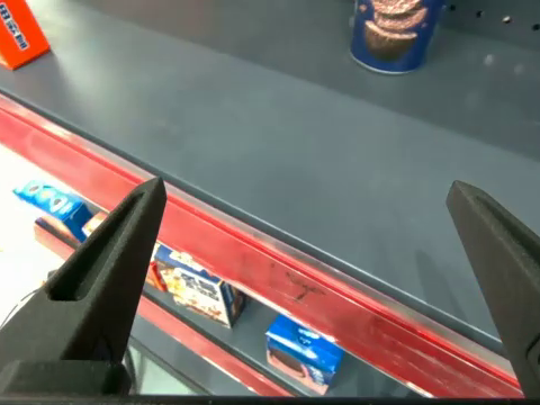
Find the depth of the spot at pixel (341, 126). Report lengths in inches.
9.8 in
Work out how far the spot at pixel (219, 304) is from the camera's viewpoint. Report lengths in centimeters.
43.0 cm
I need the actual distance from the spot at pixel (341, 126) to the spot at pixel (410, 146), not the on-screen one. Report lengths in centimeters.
4.7 cm
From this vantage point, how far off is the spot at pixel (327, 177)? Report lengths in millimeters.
224 mm
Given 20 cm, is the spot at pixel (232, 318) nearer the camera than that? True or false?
false
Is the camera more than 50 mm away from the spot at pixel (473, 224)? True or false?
true
